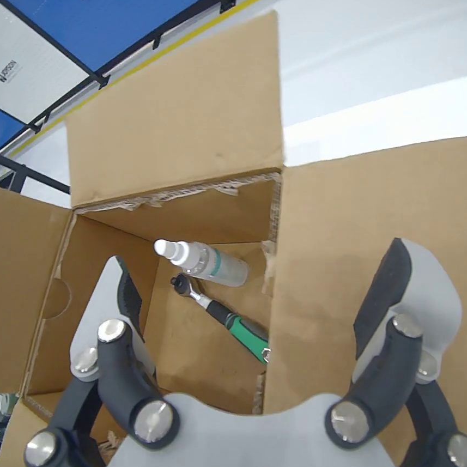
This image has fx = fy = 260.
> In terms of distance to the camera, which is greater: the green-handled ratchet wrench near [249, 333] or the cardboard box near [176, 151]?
the green-handled ratchet wrench
